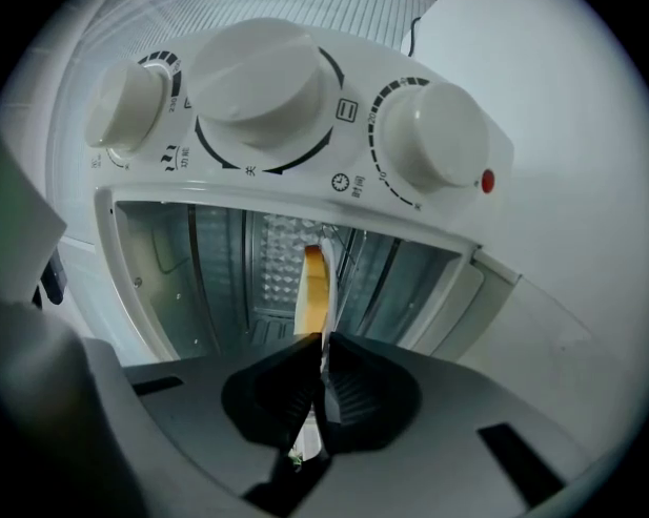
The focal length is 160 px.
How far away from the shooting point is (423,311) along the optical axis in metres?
0.10

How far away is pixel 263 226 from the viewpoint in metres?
0.29

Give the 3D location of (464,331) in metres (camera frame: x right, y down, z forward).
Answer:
(0.101, 0.053, 0.087)

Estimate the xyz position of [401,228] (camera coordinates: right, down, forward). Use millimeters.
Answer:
(37, -15, 72)

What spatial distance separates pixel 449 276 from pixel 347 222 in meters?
0.07

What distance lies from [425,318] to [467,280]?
0.129ft

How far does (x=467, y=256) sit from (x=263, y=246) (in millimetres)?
319

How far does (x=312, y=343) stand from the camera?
0.304 ft

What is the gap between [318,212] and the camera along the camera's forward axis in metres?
0.07

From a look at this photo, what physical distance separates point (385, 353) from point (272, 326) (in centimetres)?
35.5

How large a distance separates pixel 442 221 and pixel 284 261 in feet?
1.01

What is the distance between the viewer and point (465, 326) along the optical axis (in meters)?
0.09

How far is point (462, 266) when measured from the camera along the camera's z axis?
7.9cm

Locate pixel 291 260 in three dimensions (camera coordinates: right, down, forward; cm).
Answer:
(-7.0, 0.2, 33.6)

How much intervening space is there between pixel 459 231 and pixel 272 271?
335 mm

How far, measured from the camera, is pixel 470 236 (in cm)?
6.7

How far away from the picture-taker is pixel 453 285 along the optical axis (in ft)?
0.28

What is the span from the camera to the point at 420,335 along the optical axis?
0.341ft

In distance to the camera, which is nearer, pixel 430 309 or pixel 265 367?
pixel 265 367
